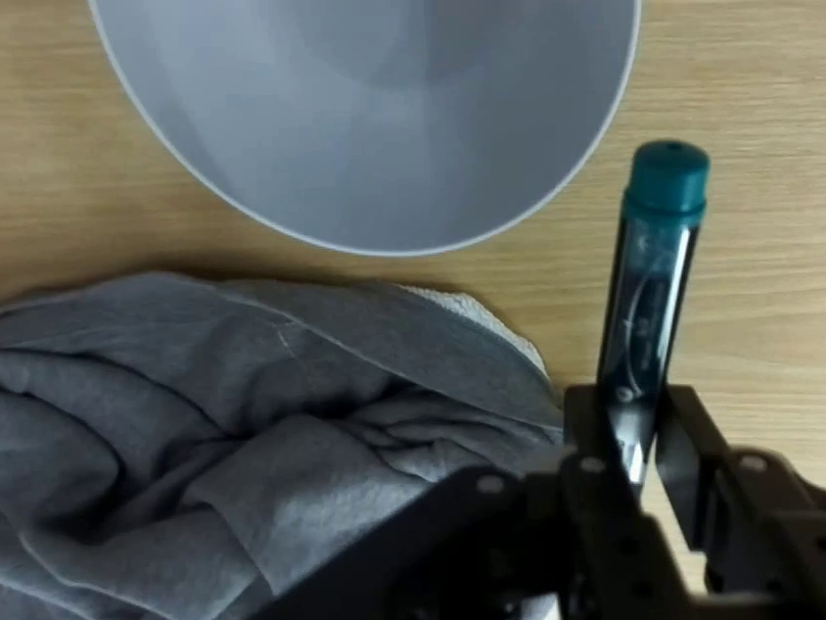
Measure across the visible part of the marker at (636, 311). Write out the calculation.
Actual span: about 1.4 cm
Opposite edges: (607, 305), (677, 321)
Span in pixels = sqrt((677 - 607)^2 + (321 - 305)^2) = 72 px
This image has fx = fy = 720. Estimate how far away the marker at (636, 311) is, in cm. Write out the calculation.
Depth = focal length * actual span / span in pixels = 720 * 1.4 / 72 = 14.0 cm
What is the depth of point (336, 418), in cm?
40.1
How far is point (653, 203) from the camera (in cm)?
13.1
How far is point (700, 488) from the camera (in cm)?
13.5
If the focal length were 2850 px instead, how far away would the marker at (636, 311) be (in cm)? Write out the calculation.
Depth = focal length * actual span / span in pixels = 2850 * 1.4 / 72 = 55.4 cm
